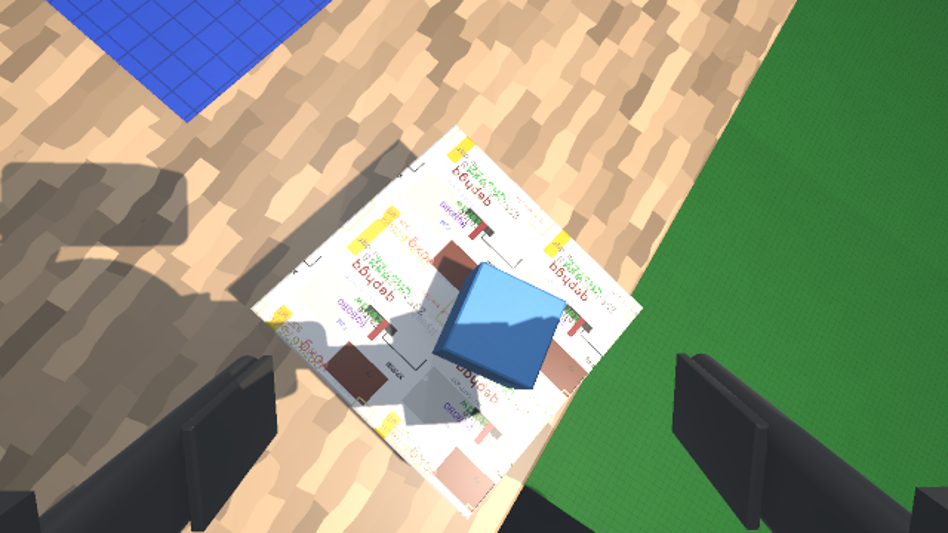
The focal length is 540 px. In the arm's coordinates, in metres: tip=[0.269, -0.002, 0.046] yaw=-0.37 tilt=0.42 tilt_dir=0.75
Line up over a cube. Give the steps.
Cube: pixel (499, 327)
Going straight down, the gripper lands at: (434, 387)
Error right in the picture ≈ 0.016 m
Error up in the picture ≈ 0.019 m
Picture right, in the arm's axes = (cos(yaw), sin(yaw)) = (cos(-0.37), sin(-0.37)) = (0.932, -0.362)
Picture up, in the arm's axes = (-sin(yaw), cos(yaw)) = (0.362, 0.932)
Move = error right × picture right + error up × picture up = 0.016 × (0.932, -0.362) + 0.019 × (0.362, 0.932) = (0.022, 0.012) m
New position = tip + move = (0.269, -0.002) + (0.022, 0.012) = (0.291, 0.010) m
Distance to move = √(0.022² + 0.012²) = 0.025 m
Already lined up (within 0.02 m)? 0.025 ≥ 0.02, so no
